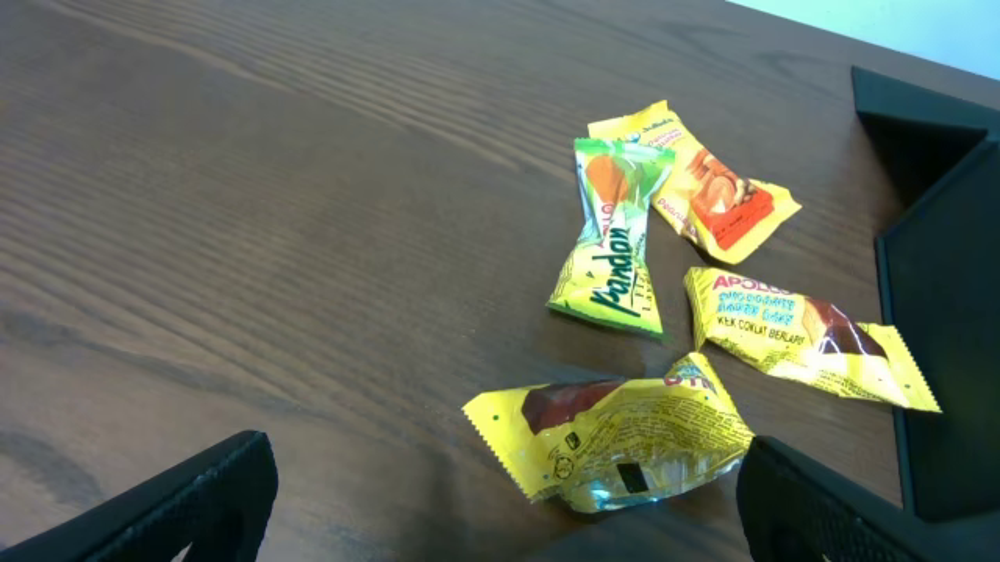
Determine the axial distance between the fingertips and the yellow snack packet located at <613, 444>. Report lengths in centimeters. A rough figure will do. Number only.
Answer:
7
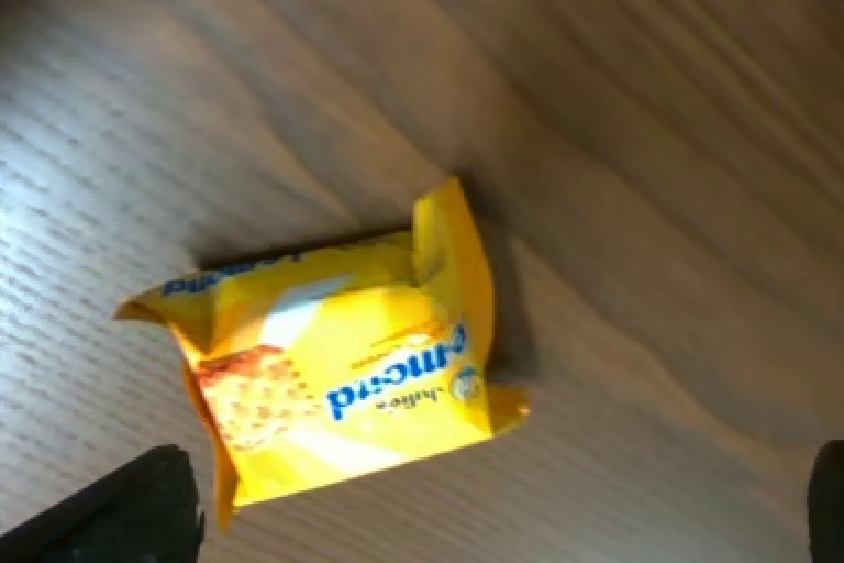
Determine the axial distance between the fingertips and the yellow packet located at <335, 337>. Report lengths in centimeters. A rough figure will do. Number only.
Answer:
5
